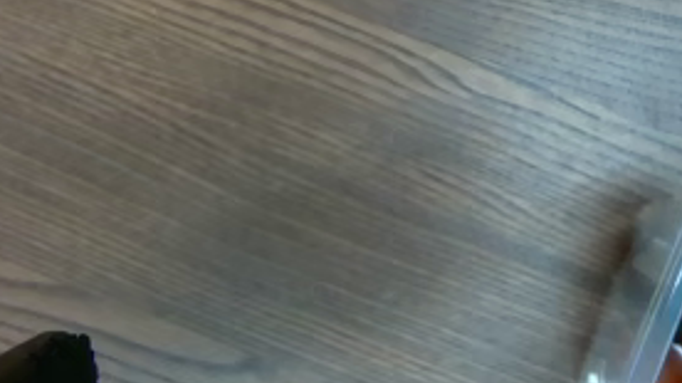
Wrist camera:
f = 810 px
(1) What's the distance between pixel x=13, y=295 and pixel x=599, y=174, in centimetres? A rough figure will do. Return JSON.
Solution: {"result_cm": 27}
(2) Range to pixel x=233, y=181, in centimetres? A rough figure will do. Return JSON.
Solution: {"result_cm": 38}
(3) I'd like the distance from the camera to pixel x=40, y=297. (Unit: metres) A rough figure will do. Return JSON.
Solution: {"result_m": 0.39}
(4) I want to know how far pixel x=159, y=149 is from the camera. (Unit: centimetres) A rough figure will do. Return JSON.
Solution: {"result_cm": 38}
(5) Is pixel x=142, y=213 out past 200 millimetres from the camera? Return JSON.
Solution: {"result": true}
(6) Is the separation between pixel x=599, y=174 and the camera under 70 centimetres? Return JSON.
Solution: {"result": true}
